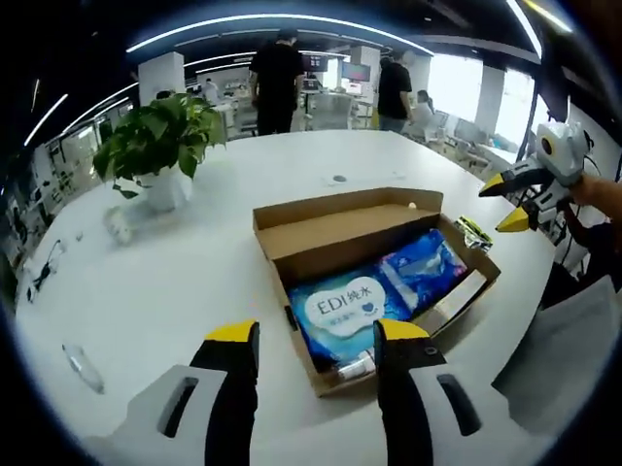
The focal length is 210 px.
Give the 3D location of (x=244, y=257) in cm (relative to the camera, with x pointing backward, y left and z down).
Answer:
(-34.1, 12.8, 4.7)

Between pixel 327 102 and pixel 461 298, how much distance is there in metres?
2.928

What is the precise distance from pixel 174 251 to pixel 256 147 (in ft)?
2.027

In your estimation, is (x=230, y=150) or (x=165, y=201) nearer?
(x=165, y=201)

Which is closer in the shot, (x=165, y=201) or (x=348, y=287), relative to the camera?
(x=348, y=287)

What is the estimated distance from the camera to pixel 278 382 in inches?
7.53

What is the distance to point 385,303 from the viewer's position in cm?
25.5

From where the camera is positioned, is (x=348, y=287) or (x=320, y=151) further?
(x=320, y=151)

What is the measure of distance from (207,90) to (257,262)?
5.768m

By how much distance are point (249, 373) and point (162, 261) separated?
0.375m

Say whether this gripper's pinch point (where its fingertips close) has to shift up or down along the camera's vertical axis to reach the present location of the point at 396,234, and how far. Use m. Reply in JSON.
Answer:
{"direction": "up", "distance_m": 0.045}

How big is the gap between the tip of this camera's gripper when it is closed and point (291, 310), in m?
0.070

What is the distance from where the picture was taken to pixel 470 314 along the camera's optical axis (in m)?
0.253

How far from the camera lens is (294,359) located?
0.711 feet

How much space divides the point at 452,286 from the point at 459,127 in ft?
15.321

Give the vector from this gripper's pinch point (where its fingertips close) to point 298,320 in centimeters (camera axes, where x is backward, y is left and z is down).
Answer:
(-10.6, 2.0, 5.8)

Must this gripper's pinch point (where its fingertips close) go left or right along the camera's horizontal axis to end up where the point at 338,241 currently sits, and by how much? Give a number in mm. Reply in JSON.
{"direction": "right", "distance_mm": 28}

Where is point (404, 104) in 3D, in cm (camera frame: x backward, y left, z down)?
(-166.8, -89.0, -129.7)

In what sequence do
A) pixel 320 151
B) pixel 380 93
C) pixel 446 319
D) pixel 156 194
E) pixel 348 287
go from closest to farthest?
pixel 446 319
pixel 348 287
pixel 156 194
pixel 320 151
pixel 380 93

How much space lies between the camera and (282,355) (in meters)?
0.220

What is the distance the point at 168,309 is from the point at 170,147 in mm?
326

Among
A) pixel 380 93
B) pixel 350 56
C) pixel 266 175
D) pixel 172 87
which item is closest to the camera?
pixel 266 175

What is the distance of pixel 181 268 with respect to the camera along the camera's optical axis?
31.1 cm

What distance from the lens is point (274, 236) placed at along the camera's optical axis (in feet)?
1.023

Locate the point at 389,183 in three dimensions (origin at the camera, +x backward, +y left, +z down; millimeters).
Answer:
(-579, -214, -144)

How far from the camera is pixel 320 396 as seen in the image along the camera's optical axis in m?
0.179

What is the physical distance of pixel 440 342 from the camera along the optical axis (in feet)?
0.736
